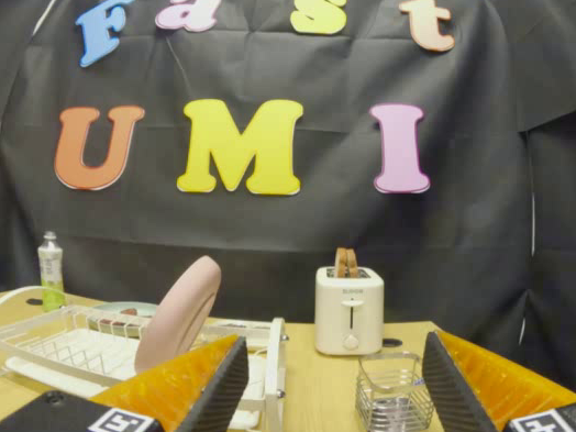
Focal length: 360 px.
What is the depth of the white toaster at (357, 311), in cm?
63.7
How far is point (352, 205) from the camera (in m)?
0.962
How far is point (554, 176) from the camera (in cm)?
87.9
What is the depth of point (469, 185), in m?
1.010
